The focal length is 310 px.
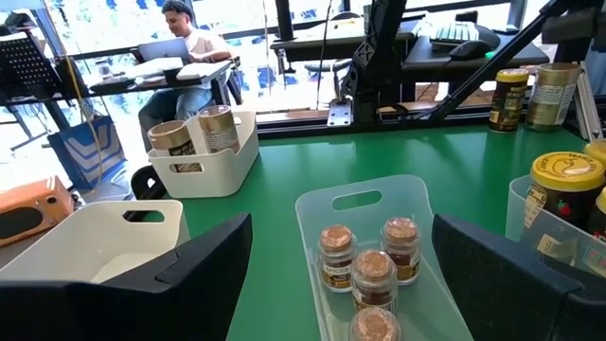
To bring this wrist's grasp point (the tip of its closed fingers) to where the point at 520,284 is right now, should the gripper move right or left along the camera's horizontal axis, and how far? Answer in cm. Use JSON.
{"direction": "right", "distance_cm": 3.7}

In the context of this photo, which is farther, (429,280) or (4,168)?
(4,168)

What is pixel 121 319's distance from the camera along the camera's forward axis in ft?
0.148

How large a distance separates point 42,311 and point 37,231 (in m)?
2.655

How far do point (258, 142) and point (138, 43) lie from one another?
2.086 m

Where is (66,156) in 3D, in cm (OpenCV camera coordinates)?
(-189.8, -13.5, 240.5)

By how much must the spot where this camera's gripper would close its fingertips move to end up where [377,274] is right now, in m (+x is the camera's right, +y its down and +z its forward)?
(0.048, 0.062, 0.138)

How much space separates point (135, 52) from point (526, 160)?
98.01 inches

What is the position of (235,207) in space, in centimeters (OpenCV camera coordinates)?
(-10.8, 5.2, 47.0)

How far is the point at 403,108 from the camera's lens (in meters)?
0.677

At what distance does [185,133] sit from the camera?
0.468 m

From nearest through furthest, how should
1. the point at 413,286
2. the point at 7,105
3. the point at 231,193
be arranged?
1. the point at 413,286
2. the point at 231,193
3. the point at 7,105

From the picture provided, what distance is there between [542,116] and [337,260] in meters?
0.518

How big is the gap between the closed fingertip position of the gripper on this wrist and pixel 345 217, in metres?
0.227

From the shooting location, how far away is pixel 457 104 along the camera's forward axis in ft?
2.015

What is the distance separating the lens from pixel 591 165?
0.838 feet

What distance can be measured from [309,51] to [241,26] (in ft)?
7.706

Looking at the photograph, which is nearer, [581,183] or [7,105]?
[581,183]

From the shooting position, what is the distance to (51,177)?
7.161ft

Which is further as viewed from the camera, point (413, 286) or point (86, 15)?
point (86, 15)

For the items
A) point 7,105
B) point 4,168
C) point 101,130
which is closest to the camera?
point 7,105

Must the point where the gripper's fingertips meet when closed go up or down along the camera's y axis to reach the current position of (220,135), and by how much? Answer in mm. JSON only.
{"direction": "up", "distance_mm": 82}

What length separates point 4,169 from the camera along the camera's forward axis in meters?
2.879

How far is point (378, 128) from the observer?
0.646 metres

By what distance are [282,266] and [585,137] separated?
0.556 meters

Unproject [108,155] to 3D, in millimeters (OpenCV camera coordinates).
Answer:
(-1720, -156, 2645)

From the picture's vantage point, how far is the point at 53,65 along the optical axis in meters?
1.898
